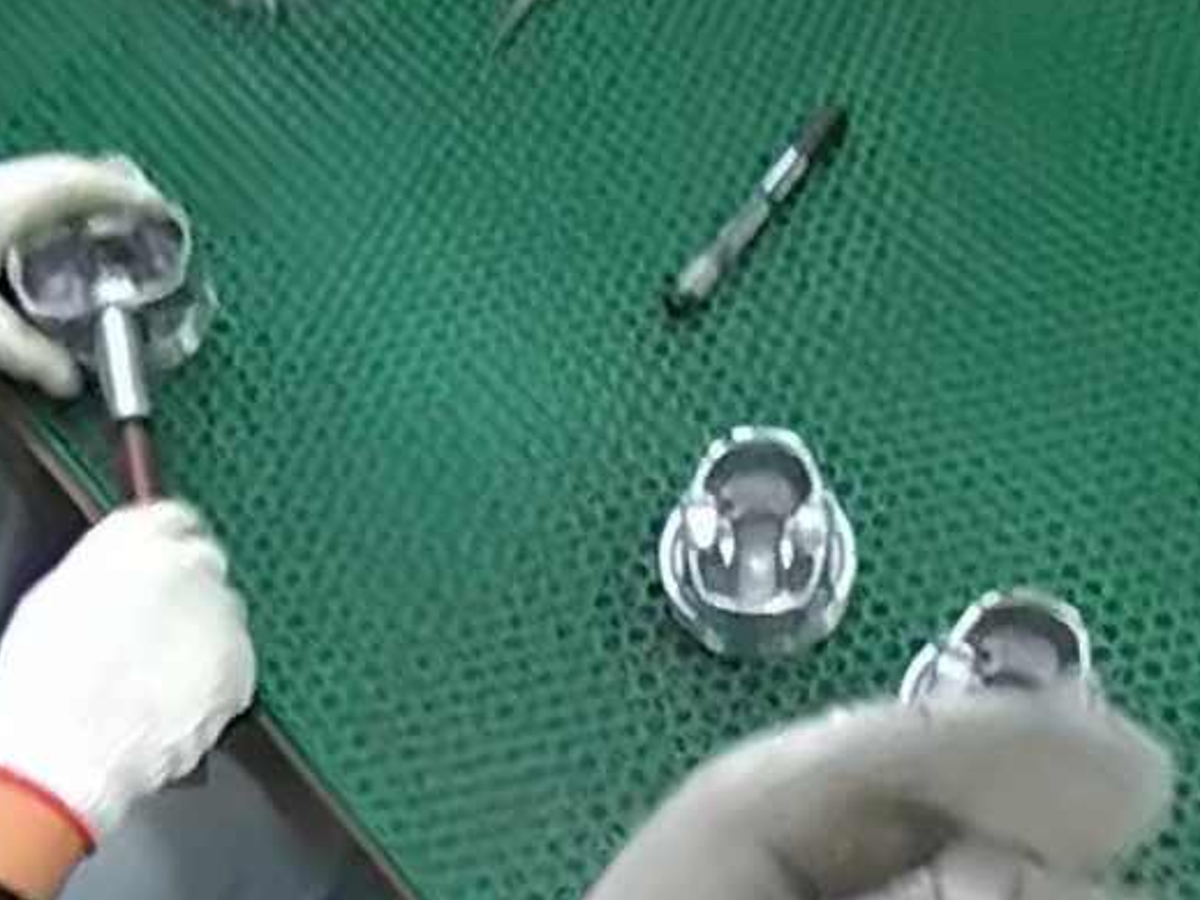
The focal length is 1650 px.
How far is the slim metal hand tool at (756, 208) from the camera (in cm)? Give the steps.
Opposite edges: (845, 106), (670, 313)
Physical span across the line of sight: about 13.1 cm
Span in the image = sqrt((845 - 670)^2 + (313 - 106)^2) = 271 px
Distance = focal length * physical span / span in the image = 1650 * 13.1 / 271 = 79.8 cm
